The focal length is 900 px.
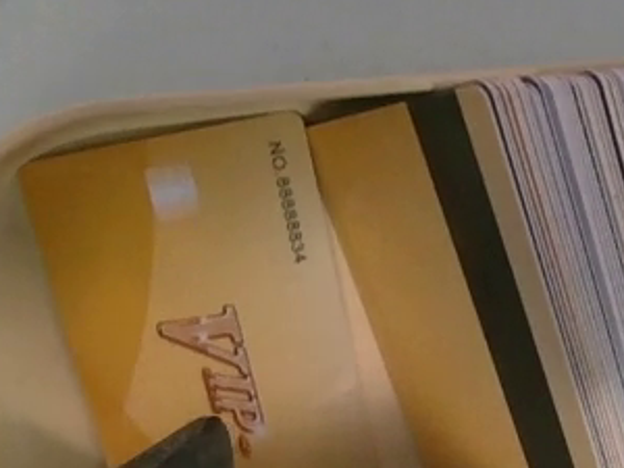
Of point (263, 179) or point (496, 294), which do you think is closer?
point (496, 294)

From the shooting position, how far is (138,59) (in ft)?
0.609

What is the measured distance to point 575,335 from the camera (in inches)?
5.86

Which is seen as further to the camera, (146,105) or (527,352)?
(146,105)

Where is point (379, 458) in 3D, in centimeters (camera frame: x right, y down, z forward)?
(1.5, 5.0, 19.6)

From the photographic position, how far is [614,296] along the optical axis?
0.491 feet

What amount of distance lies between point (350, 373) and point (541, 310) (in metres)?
0.056

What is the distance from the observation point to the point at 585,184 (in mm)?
147

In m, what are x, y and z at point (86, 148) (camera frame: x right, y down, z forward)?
(-0.042, -0.016, 0.183)

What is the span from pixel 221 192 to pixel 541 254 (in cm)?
6.8

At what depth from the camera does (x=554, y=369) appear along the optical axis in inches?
5.94

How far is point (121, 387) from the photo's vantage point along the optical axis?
0.185 metres

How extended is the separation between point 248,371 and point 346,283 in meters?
0.027

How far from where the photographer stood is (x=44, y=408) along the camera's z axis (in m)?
0.185

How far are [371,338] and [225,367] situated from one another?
0.032m

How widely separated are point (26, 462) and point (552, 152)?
0.391 ft

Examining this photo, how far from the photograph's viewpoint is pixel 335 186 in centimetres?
18.5

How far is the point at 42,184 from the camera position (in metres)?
0.179

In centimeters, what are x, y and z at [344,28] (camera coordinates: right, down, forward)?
(0.8, -4.2, 19.3)

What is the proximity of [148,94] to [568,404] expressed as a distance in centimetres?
10.1
